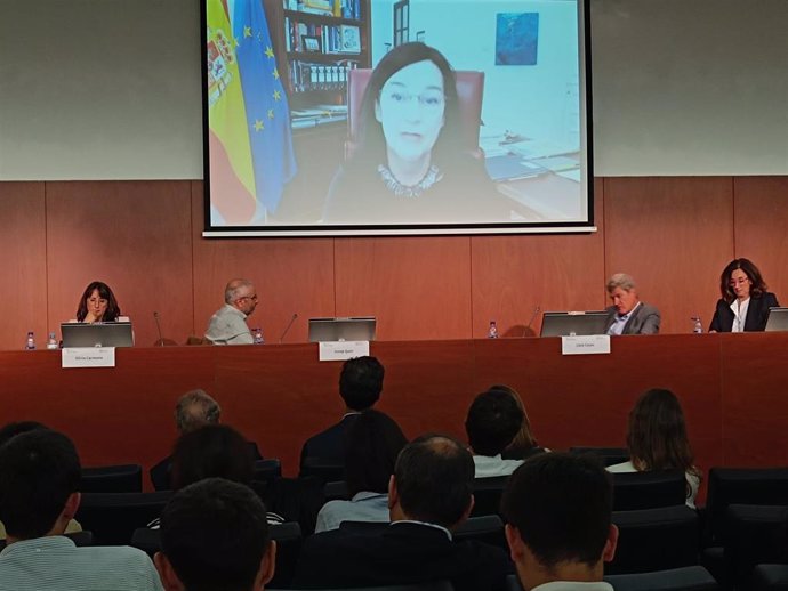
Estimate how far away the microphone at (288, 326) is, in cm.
840.6
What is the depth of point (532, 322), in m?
8.617
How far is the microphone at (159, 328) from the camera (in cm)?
833.6
